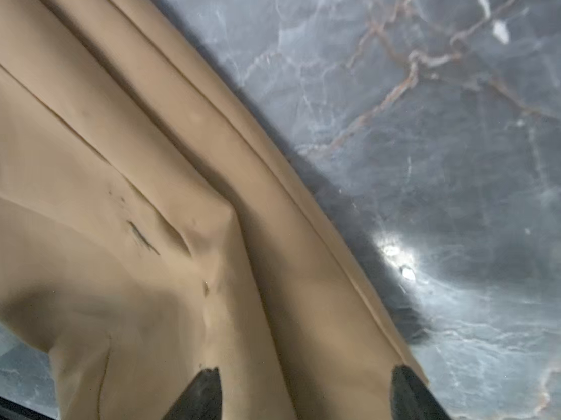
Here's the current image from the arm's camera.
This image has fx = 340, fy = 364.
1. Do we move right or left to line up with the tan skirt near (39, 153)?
left
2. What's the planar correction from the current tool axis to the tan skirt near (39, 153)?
0.125m left / 0.033m up
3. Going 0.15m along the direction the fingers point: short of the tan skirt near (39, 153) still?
no
